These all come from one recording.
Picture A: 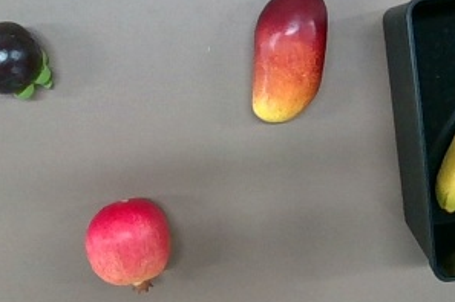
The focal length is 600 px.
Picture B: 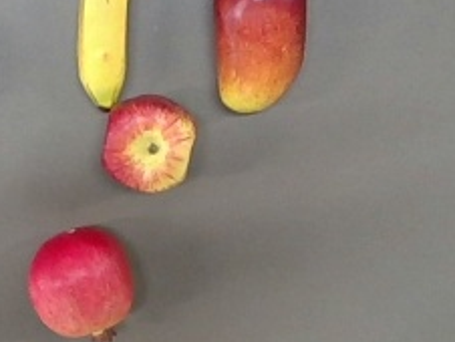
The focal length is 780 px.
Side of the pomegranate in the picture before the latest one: left.
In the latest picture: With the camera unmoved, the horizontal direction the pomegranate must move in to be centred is right.
